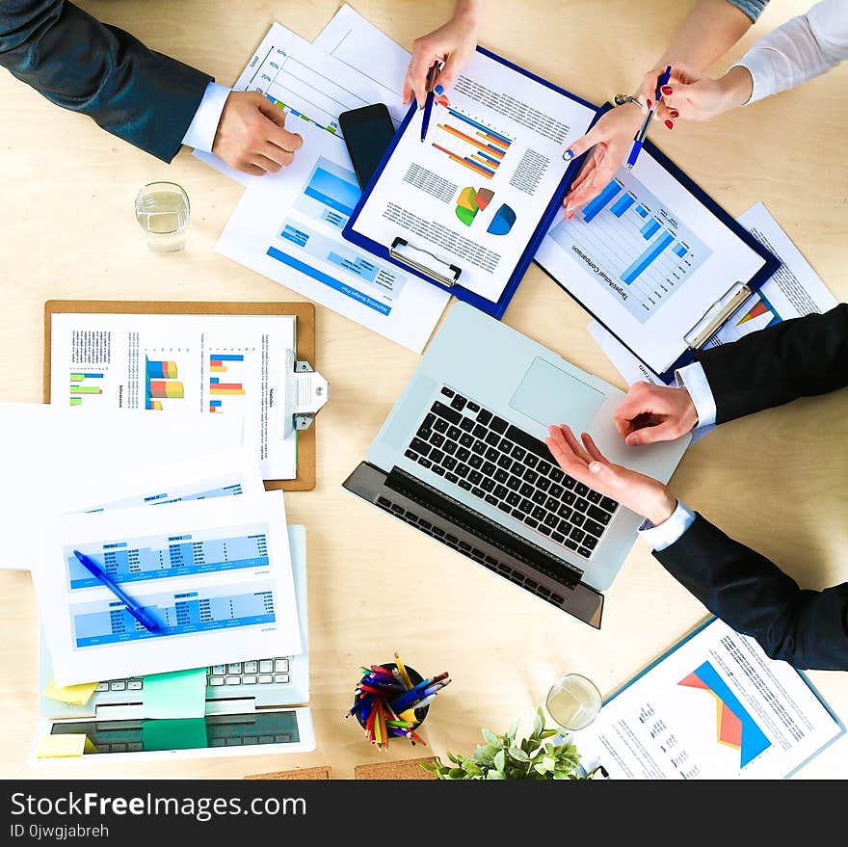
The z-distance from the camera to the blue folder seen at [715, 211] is 173cm.
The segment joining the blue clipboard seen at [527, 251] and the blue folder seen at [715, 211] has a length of 25cm.
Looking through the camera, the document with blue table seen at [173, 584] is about 162cm away.
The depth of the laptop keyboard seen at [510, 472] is 167cm.
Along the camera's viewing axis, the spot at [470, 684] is 166cm out.
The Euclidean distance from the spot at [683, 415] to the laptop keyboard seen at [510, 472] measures 23cm.
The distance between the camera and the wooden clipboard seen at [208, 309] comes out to 166cm.
